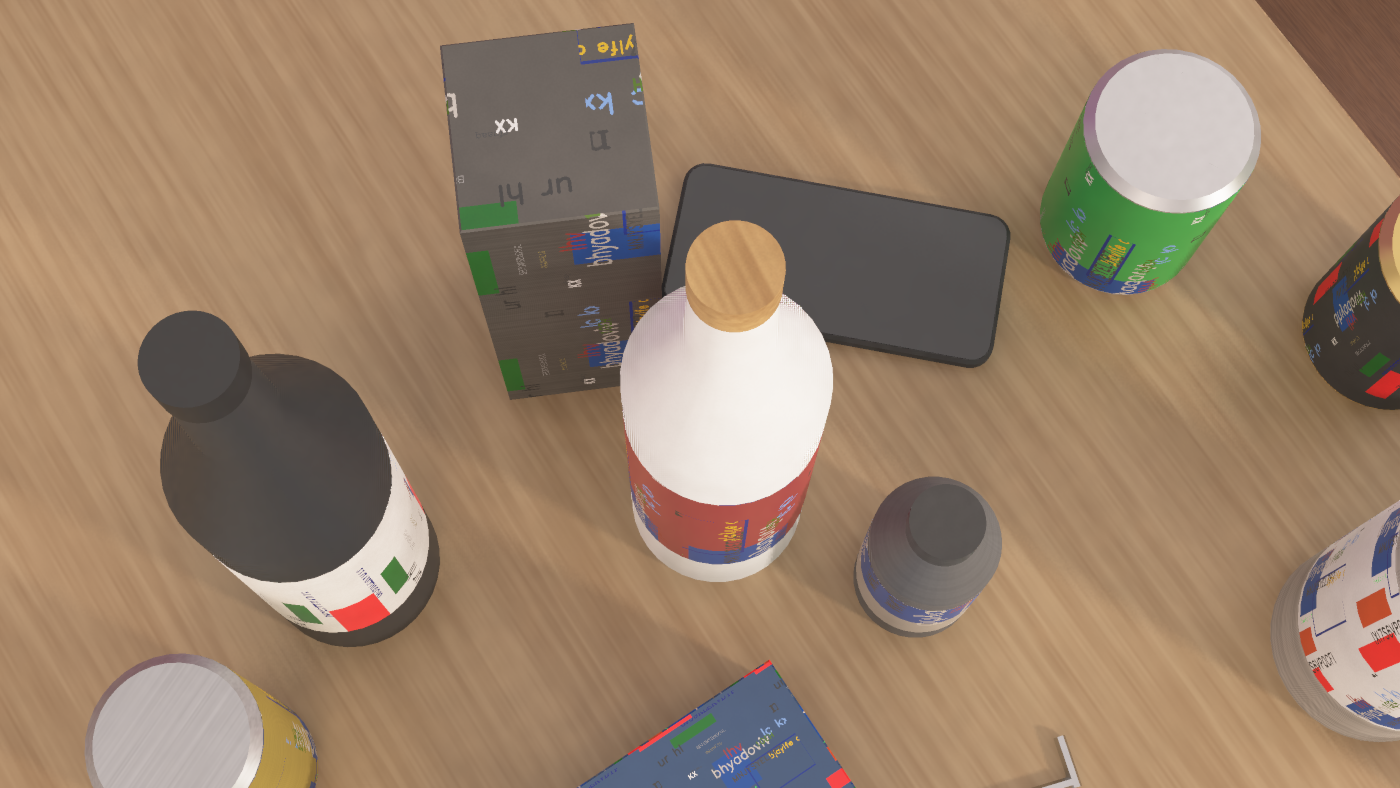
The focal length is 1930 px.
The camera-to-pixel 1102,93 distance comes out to 80.4 cm.
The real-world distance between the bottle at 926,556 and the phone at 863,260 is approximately 18.9 cm.
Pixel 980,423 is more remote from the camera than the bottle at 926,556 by 12.9 cm.
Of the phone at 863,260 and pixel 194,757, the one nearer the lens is pixel 194,757.
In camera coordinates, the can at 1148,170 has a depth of 79.4 cm.
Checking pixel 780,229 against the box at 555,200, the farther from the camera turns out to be pixel 780,229.
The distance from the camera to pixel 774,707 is 78.6 cm.
